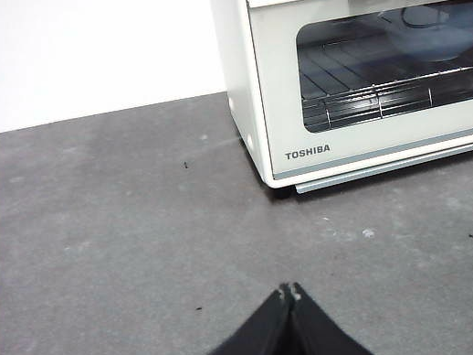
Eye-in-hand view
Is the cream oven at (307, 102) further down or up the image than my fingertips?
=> up
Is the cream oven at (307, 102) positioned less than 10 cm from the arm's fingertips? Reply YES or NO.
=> NO
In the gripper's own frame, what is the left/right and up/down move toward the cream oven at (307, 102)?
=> 1.4 cm to the right, 3.5 cm up
